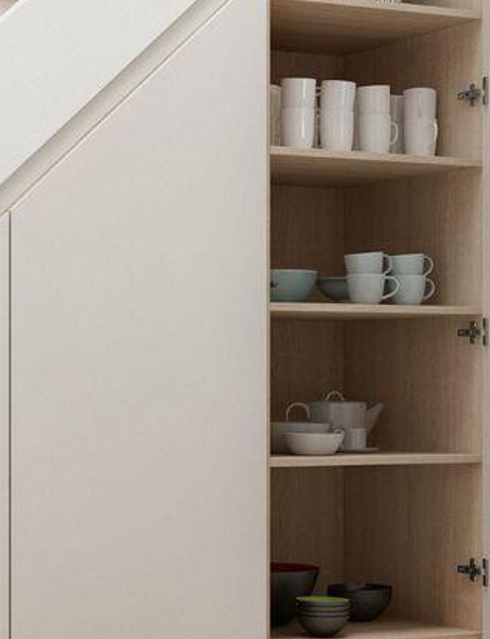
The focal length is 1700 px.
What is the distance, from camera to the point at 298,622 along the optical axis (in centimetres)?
373

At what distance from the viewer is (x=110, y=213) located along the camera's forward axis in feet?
10.5

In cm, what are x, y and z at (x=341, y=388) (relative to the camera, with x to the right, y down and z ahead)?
(23, 17, 413)

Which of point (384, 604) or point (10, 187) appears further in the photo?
point (384, 604)

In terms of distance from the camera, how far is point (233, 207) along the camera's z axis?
131 inches

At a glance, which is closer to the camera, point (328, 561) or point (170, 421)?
point (170, 421)

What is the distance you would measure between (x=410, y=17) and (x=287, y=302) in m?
0.66

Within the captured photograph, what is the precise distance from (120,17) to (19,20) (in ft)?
0.68

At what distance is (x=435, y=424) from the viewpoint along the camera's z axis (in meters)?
3.75

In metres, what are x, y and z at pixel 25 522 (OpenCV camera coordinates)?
(-0.40, 0.37, 3.11)

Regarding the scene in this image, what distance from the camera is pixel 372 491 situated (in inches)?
157

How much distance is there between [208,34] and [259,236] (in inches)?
16.1

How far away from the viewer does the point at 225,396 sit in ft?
10.9

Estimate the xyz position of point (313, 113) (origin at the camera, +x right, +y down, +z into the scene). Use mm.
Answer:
(142, -428, 3516)

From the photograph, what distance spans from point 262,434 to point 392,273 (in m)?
0.57

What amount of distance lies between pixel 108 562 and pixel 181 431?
0.93ft

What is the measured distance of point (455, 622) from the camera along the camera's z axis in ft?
12.0

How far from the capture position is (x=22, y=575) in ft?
10.2

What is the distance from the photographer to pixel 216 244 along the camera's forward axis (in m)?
3.30

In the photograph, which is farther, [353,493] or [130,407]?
[353,493]

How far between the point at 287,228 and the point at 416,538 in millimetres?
806
